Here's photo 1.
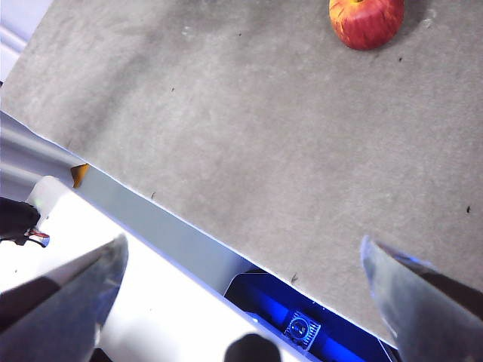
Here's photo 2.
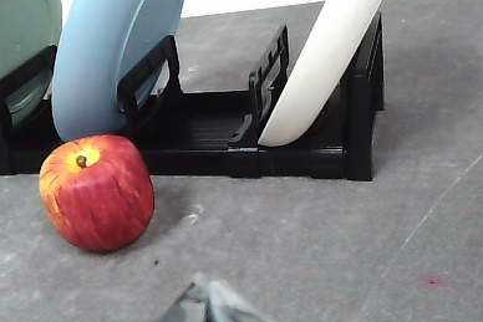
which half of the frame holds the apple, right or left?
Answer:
left
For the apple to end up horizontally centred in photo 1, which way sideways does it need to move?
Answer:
left
